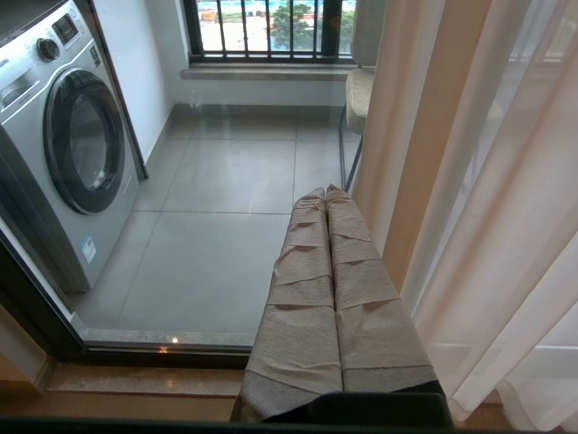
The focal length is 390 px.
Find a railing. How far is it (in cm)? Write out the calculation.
Location: (246, 26)
Edge pixels: (188, 31), (339, 31)
Size in pixels = 339 - 188 = 151 px
Actual size ≈ 74.8 cm
Distance from the camera = focal length · actual size / size in pixels = 390 · 74.8 / 151 = 193.2 cm
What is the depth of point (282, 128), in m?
2.006
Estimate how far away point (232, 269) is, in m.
1.459
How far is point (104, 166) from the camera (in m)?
1.357
